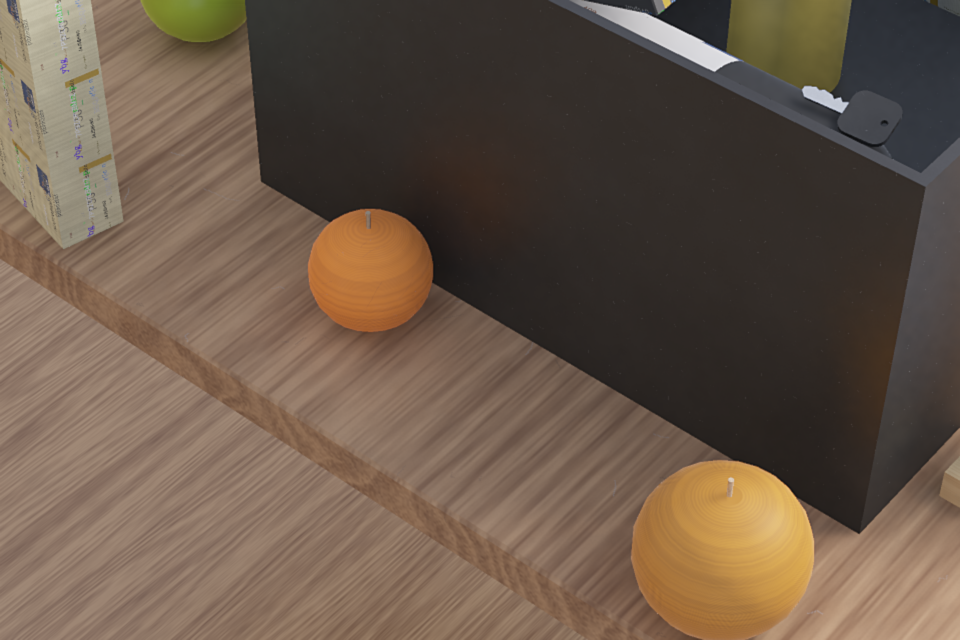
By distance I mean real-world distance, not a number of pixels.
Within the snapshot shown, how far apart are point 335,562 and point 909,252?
41.48 inches

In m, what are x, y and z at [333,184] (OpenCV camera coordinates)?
(-0.079, -0.073, 1.187)

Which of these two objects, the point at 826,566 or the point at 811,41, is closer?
the point at 826,566

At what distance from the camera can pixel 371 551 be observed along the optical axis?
1912mm

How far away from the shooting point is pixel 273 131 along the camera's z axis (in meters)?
1.198

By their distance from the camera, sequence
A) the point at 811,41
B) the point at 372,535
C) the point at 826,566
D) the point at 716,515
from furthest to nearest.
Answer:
the point at 372,535 > the point at 811,41 > the point at 826,566 > the point at 716,515

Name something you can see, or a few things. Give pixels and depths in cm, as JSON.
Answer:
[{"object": "key", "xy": [861, 115], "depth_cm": 112.4}]

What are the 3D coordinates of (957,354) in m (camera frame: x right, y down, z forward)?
(0.227, 0.016, 1.040)

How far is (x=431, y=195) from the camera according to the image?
113.2 centimetres

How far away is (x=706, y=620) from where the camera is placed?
0.966 metres

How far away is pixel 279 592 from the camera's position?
188.0 centimetres

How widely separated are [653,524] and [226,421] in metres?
1.094

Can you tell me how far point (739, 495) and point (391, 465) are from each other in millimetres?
195

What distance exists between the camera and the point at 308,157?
118.9 cm

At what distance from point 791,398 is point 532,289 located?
0.520ft

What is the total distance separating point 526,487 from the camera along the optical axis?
107.2cm

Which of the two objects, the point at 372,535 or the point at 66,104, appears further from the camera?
the point at 372,535

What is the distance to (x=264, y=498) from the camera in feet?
6.417
